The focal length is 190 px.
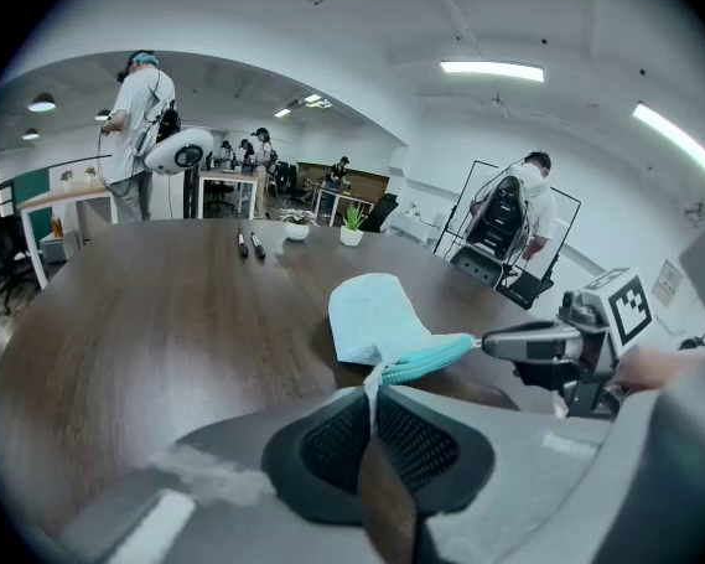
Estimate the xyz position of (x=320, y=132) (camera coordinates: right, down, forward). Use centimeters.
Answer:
(-105.6, -460.3, 492.2)

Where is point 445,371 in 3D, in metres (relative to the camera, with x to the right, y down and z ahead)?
(0.119, 0.115, 0.209)

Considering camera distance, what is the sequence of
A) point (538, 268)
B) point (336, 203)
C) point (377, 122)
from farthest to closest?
point (336, 203), point (377, 122), point (538, 268)

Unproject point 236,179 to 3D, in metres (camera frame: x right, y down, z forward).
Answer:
(-1.514, -1.332, 2.085)

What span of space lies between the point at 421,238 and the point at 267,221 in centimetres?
276.3

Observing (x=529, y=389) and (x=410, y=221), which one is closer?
(x=529, y=389)

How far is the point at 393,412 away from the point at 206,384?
153mm

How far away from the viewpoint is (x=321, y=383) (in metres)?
0.161

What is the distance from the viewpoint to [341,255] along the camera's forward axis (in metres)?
0.465

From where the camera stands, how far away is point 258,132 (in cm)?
242.1

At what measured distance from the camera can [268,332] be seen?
198mm

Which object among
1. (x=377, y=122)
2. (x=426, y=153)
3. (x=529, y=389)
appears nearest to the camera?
(x=529, y=389)

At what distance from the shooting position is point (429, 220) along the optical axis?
3111 mm

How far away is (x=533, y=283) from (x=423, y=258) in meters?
2.494

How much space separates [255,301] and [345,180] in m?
4.845

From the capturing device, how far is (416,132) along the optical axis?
9.813ft

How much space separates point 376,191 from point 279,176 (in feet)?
9.862

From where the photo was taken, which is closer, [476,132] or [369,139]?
[476,132]

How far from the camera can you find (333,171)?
4129 millimetres

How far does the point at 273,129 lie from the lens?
4.466 metres

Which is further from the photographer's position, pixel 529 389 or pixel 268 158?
pixel 268 158

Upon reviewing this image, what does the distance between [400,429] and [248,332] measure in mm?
180

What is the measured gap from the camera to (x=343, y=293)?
9.02 inches
